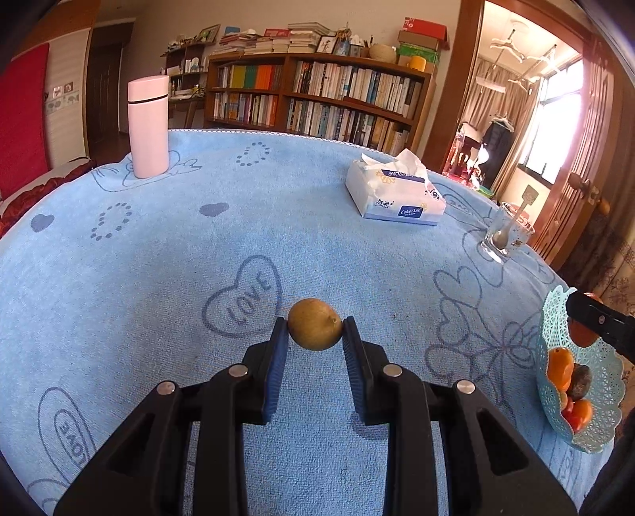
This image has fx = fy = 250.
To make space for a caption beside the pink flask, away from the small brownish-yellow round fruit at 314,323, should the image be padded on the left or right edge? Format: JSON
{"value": "left"}
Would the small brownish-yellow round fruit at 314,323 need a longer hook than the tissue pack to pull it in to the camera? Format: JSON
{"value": "no"}
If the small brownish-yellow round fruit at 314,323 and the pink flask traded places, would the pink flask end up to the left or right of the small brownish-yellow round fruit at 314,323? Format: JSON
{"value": "right"}
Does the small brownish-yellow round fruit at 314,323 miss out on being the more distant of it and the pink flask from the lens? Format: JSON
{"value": "yes"}
